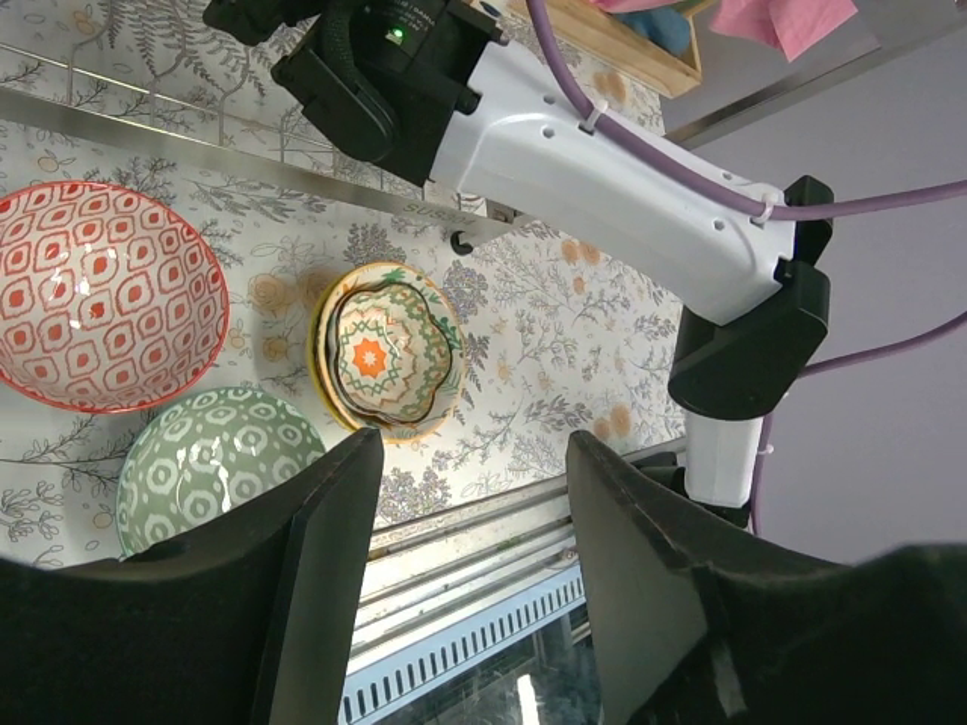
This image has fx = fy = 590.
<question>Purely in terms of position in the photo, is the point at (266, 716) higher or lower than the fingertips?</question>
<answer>The point at (266, 716) is lower in the photo.</answer>
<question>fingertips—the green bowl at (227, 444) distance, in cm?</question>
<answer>26.0 centimeters from the fingertips.</answer>
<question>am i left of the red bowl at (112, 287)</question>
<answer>no</answer>
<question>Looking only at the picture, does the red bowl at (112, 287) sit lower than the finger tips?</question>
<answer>No.</answer>
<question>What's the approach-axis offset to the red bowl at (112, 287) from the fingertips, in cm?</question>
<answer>Around 16.7 centimeters forward.</answer>
